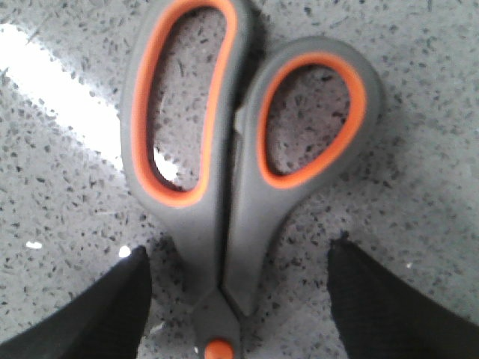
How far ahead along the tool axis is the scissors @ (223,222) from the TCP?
Still 1.0 centimetres.
